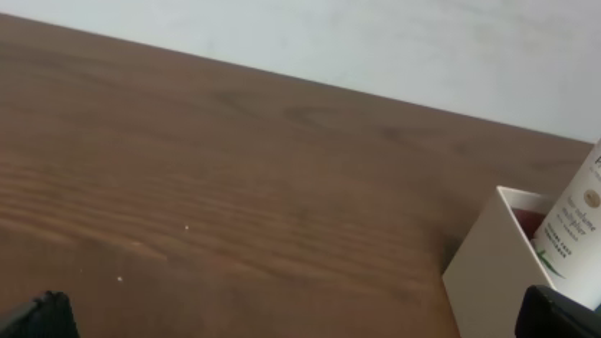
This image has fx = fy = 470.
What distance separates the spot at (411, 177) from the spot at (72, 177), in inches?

12.5 in.

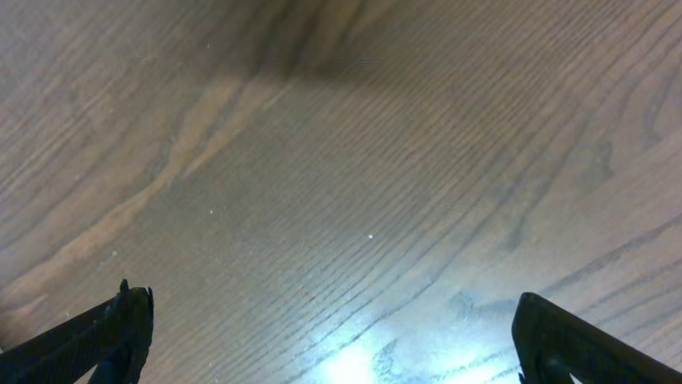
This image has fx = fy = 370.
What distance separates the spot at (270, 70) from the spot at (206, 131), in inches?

2.4 in.

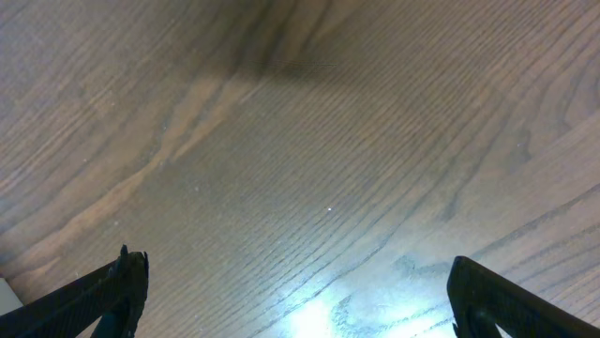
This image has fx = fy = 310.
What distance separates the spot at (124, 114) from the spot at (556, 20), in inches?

14.0 in.

